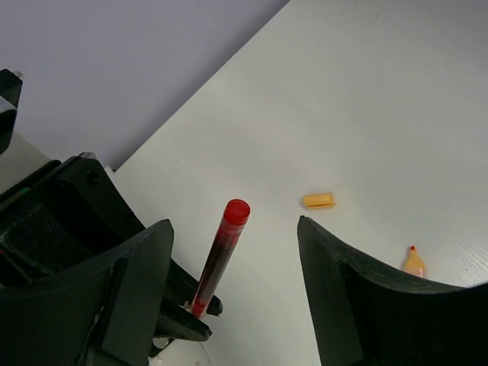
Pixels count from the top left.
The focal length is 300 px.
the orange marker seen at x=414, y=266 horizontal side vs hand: right
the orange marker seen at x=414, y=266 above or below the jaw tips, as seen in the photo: below
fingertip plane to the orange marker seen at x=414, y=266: 2.7 in
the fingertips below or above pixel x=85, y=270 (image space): above
